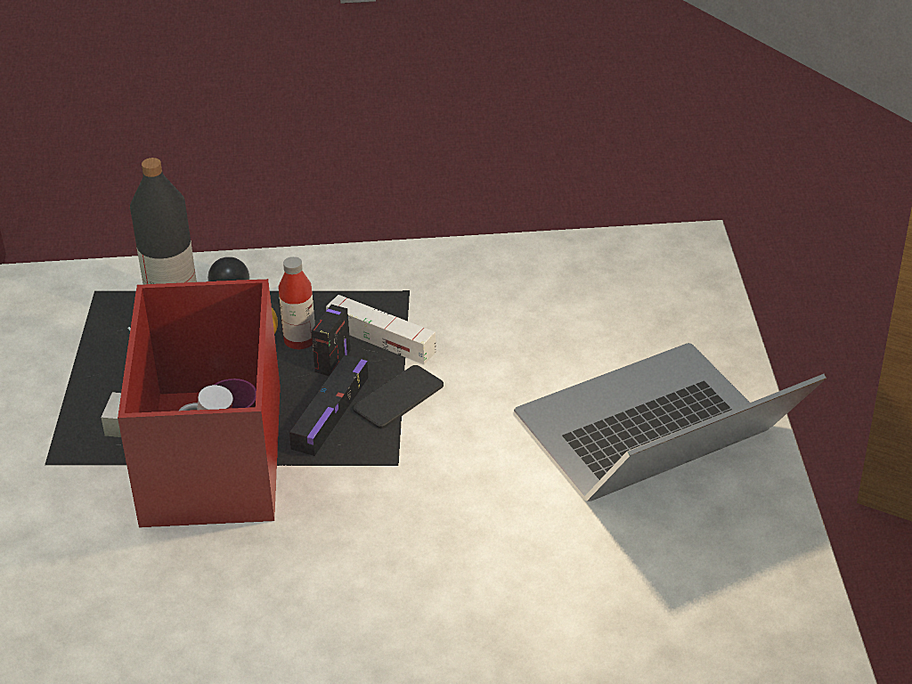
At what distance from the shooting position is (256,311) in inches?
106.01

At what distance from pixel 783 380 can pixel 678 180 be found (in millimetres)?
802

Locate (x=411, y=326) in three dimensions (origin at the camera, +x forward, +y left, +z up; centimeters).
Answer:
(284.6, 7.2, 2.5)

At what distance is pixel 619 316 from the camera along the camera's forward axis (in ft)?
9.606

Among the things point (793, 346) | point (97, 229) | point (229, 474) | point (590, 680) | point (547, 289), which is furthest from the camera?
point (97, 229)

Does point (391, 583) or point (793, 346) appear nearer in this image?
point (391, 583)

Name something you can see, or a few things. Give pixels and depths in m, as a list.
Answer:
- laptop (647,413): 2.724 m
- bottle (296,305): 2.815 m

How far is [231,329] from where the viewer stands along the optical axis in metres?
2.713

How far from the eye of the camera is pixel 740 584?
2.467 meters

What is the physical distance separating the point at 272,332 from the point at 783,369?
160.2 centimetres

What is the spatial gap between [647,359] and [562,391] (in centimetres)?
16.1

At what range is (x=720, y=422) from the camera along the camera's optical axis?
2472mm

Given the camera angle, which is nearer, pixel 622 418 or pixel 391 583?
pixel 391 583

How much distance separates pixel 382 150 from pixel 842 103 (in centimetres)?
126.9

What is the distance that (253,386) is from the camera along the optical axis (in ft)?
8.816

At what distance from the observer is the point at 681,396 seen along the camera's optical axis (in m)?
2.753

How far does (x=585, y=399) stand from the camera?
2.753 metres

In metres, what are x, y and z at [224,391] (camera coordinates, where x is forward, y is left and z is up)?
(2.603, 0.345, -0.074)
